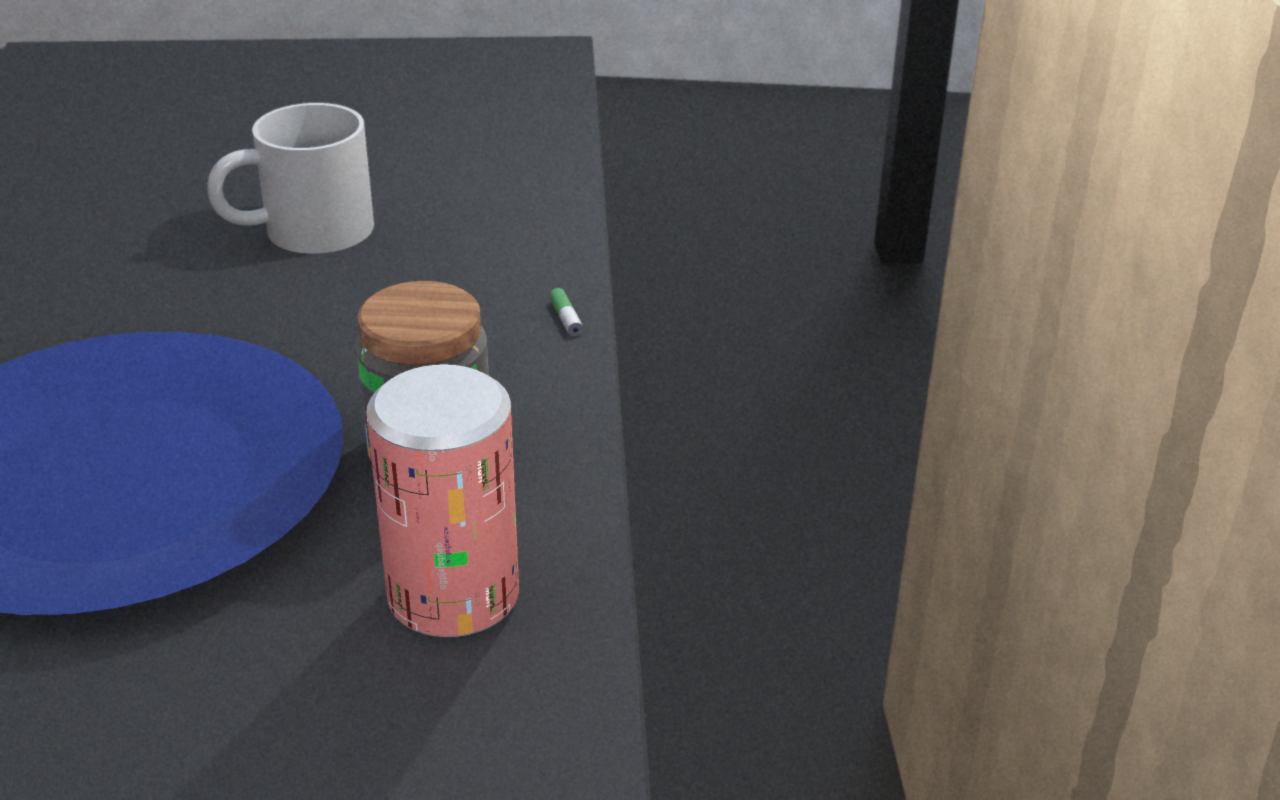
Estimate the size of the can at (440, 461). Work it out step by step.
True size ≈ 13.3 cm
Edges: (436, 365), (449, 636)
Size in pixels = √((449 - 436)² + (636 - 365)²) = 271 px
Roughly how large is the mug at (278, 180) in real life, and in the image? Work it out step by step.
True size ≈ 10.7 cm
Edges: (207, 188), (368, 172)
Size in pixels = √((368 - 207)² + (188 - 172)²) = 162 px
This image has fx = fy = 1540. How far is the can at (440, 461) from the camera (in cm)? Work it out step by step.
Distance = focal length × true size / size in pixels = 1540 × 13.3 / 271 = 75.6 cm
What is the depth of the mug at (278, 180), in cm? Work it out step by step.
Distance = focal length × true size / size in pixels = 1540 × 10.7 / 162 = 101.7 cm
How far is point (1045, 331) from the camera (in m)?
1.245
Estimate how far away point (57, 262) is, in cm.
104.7
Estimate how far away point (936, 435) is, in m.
1.615
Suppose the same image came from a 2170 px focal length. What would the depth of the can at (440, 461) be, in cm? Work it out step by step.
Distance = focal length × true size / size in pixels = 2170 × 13.3 / 271 = 106.5 cm
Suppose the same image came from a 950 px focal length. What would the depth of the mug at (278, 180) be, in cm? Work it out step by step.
Distance = focal length × true size / size in pixels = 950 × 10.7 / 162 = 62.7 cm
